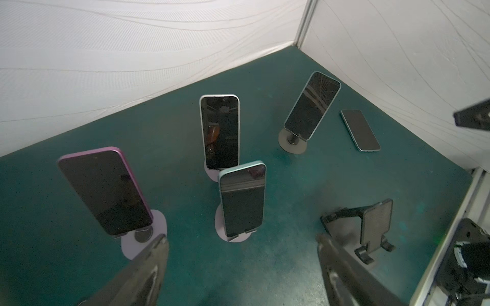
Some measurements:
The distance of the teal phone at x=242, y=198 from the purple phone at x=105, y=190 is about 7.6 in.
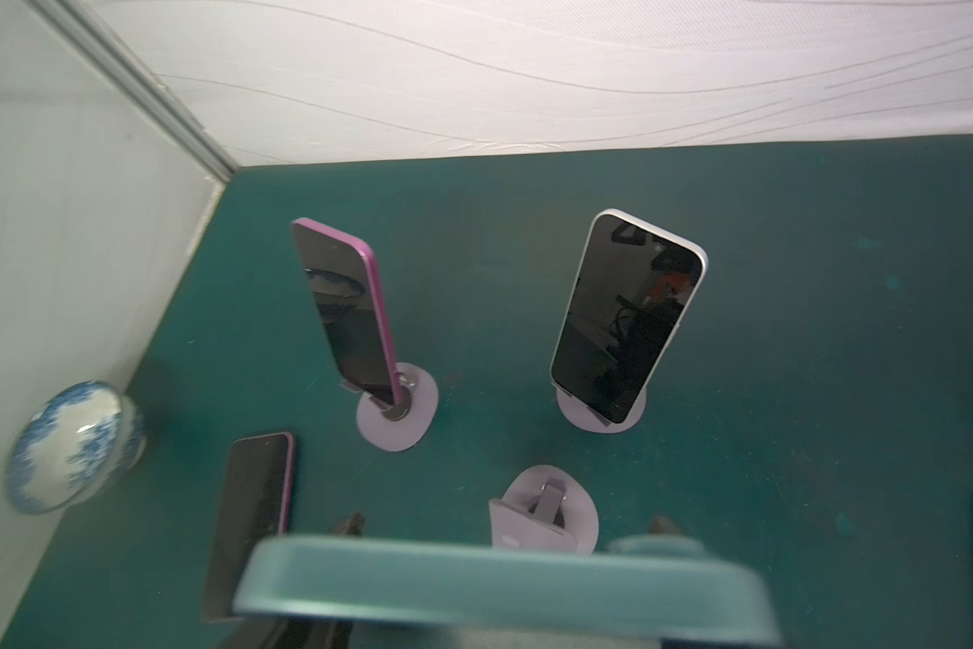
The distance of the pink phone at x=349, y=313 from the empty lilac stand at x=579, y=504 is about 9.5 in.
